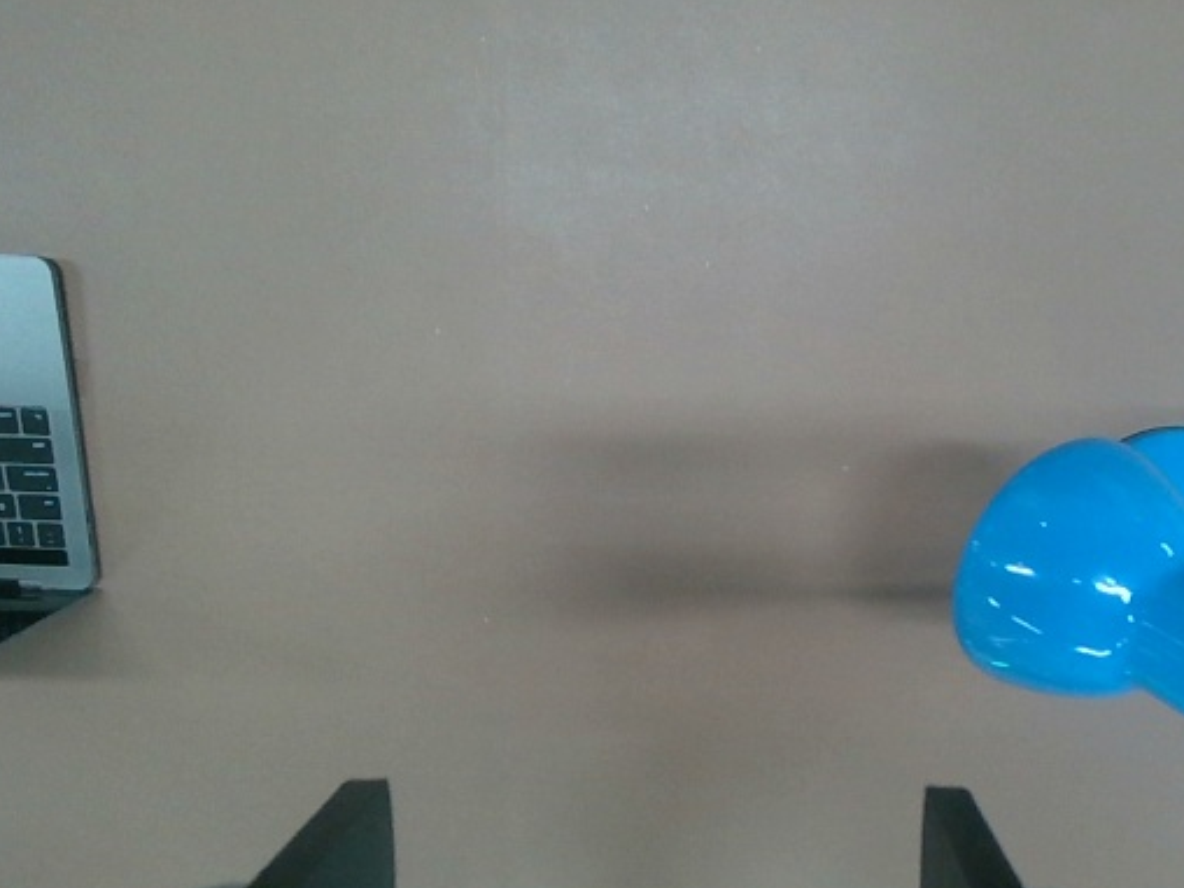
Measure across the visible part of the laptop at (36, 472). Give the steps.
Real size ≈ 22.5 cm
Edges: (36, 257), (36, 621)
Apparent size = 621 − 257 = 364 px
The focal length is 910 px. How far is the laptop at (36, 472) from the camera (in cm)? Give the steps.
Distance = focal length × real size / apparent size = 910 × 22.5 / 364 = 56.2 cm
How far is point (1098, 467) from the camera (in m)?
0.359
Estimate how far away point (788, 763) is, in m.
0.623
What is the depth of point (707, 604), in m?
0.595
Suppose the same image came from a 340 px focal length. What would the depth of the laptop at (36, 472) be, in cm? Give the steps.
Distance = focal length × real size / apparent size = 340 × 22.5 / 364 = 21.0 cm
